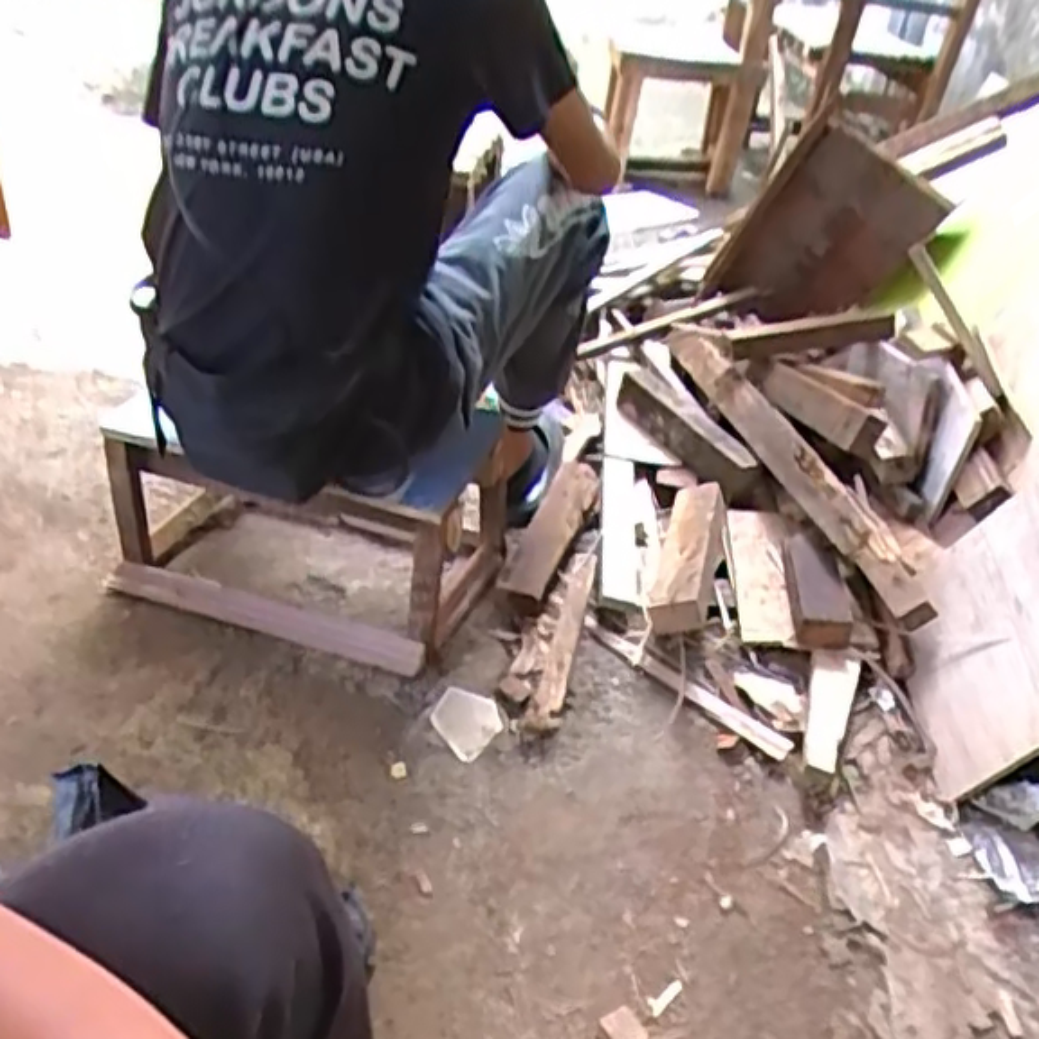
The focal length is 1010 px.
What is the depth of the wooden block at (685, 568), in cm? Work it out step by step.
Edge pixels: (709, 483), (669, 635)
True size: about 20.8 cm
Apparent size = sqrt((709 - 669)^2 + (635 - 483)^2) = 157 px
Distance from the camera = focal length * true size / apparent size = 1010 * 20.8 / 157 = 133.8 cm
